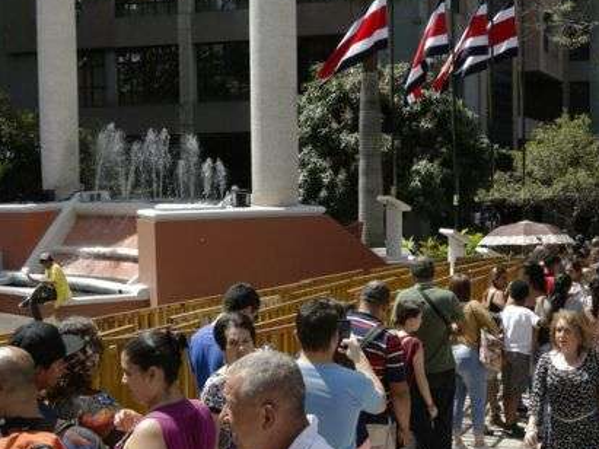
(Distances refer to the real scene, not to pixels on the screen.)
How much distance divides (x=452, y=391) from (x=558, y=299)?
9.53ft

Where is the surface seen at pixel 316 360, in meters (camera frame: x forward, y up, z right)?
(4.85, -0.62, 0.08)

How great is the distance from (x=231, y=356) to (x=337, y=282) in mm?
6258

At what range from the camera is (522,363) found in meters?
9.94

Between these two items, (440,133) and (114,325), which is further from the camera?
(440,133)

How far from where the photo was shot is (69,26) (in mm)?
21754

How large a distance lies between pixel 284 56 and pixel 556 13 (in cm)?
618

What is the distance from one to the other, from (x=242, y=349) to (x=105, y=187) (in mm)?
21534

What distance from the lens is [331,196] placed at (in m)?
28.6

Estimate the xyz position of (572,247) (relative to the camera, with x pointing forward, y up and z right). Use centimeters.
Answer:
(2056, -43, 519)

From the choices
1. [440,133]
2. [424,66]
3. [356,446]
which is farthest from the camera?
[440,133]

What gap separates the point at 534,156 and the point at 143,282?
23239 millimetres

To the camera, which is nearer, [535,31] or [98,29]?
[98,29]

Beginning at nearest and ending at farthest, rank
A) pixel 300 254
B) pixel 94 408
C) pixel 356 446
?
pixel 94 408
pixel 356 446
pixel 300 254

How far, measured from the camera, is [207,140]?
3991cm

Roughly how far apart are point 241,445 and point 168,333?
3.88 ft

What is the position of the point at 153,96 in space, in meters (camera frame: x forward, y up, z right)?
(39.85, 4.83, -5.52)

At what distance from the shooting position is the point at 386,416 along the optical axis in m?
6.62

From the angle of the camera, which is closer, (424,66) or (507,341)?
(507,341)

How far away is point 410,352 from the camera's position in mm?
7270

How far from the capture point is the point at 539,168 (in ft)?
120

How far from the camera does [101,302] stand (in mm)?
15640

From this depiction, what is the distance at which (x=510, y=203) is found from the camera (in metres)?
37.8
